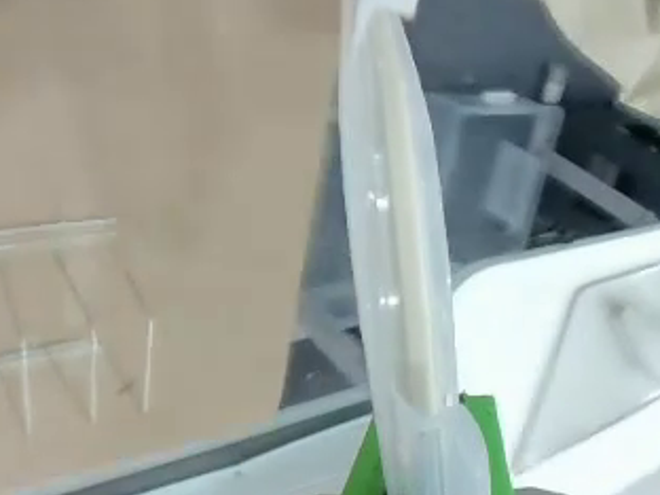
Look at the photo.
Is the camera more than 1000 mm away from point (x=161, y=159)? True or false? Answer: False.
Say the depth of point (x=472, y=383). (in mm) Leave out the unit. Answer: 811
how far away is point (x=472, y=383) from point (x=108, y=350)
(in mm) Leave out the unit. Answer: 429
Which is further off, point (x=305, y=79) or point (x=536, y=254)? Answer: point (x=536, y=254)
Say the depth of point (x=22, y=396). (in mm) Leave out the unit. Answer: 497
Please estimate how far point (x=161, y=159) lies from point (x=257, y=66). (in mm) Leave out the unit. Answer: 84
